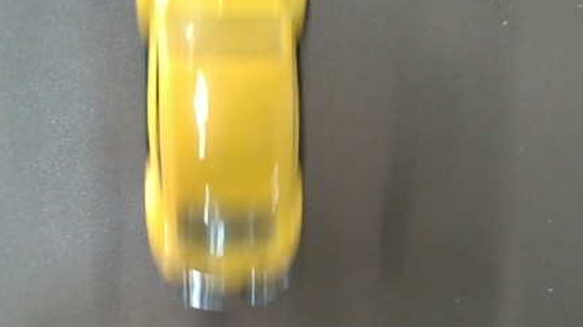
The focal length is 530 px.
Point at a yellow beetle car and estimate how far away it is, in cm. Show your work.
Pixel: (225, 100)
Edge pixels: (147, 101), (300, 101)
Size in the image = 300 - 147 = 153 px
True size ≈ 3.9 cm
Depth = focal length * true size / size in the image = 530 * 3.9 / 153 = 13.5 cm
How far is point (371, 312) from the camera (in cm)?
18.5
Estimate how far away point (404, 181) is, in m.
0.178
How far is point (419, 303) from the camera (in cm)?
18.6
